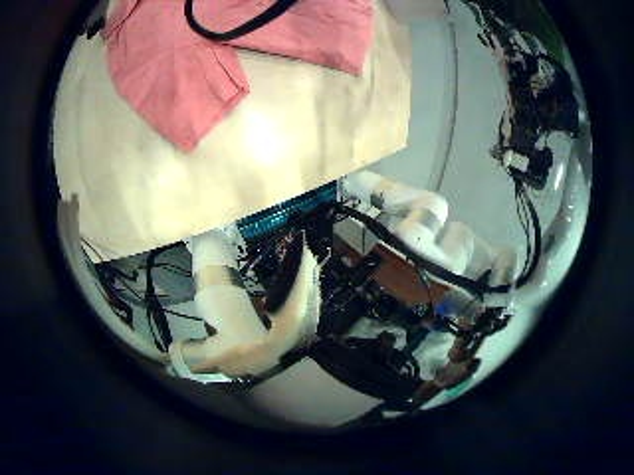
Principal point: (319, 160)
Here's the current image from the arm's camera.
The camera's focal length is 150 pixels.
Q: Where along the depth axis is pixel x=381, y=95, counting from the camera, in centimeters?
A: 43.4 cm
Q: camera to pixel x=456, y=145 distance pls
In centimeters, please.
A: 76.2 cm
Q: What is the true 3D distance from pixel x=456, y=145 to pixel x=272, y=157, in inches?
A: 43.8 in
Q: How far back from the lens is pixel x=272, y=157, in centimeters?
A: 28.5 cm
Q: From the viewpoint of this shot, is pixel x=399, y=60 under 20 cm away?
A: no
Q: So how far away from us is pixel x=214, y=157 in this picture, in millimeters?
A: 219 mm
